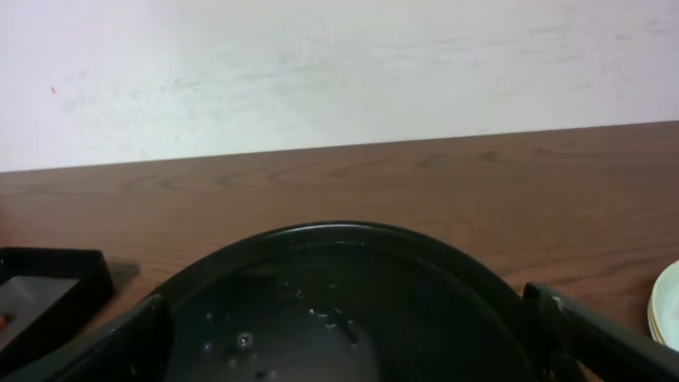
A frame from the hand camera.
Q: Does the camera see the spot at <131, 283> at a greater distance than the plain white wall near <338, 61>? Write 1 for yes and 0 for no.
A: 0
